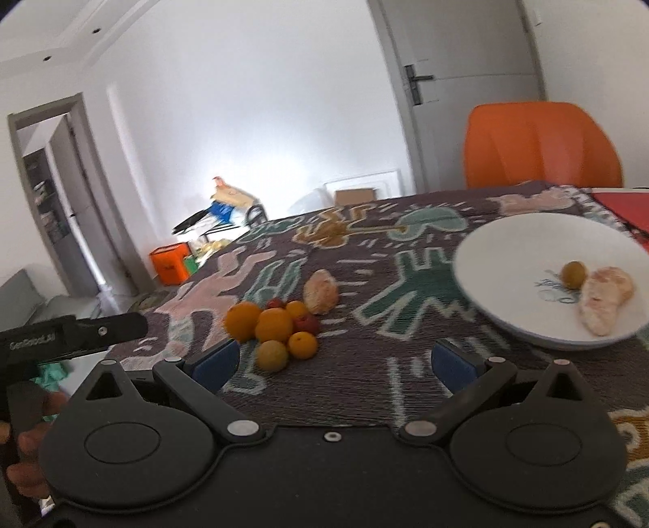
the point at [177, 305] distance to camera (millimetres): 399
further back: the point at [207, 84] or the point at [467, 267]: point at [207, 84]
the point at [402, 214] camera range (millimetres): 474
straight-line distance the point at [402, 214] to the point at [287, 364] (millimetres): 319
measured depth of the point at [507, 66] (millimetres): 1161
